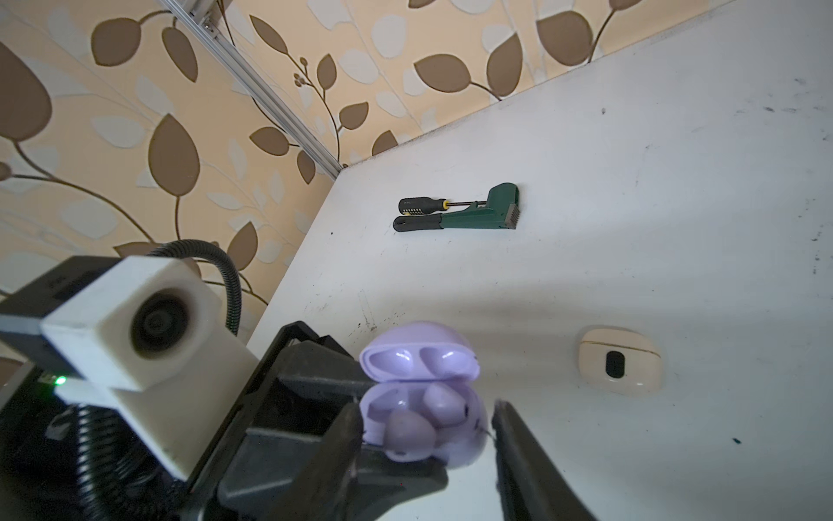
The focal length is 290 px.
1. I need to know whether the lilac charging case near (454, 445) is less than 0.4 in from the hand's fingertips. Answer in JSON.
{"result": false}
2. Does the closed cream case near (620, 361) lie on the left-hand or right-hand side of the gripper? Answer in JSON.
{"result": "right"}
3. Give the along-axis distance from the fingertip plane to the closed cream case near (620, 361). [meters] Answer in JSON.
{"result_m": 0.10}
